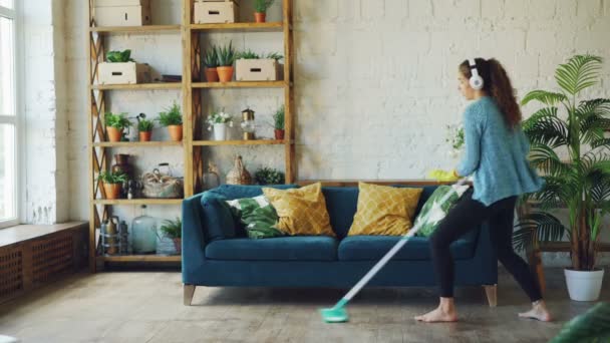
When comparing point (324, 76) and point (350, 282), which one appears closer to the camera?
point (350, 282)

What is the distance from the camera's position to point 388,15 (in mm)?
5625

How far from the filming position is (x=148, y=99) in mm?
5988

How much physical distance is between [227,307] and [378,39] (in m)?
2.45

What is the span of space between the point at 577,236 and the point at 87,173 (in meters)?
3.88

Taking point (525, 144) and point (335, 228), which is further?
point (335, 228)

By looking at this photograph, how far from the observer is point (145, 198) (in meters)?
5.83

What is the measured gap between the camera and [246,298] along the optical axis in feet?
15.5

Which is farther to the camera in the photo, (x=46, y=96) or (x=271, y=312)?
(x=46, y=96)

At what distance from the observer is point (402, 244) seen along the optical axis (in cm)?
416

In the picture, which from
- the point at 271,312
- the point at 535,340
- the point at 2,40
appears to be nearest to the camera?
the point at 535,340

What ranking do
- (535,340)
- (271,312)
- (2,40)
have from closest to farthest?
1. (535,340)
2. (271,312)
3. (2,40)

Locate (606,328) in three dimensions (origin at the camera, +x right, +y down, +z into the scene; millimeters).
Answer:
(281, 146, 672)

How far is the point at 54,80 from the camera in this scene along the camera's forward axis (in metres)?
5.82

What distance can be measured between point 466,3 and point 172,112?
8.06 feet

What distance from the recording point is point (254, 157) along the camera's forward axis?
5.88 m

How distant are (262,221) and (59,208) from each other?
213 centimetres

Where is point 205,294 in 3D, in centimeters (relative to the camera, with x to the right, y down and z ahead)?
(-68, 83, 488)

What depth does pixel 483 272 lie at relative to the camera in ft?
14.3

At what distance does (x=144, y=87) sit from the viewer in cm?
567

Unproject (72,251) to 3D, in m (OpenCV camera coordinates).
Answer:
(-1.86, 0.64, 5.77)

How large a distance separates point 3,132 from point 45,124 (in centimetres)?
34

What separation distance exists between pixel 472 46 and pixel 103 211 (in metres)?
3.28
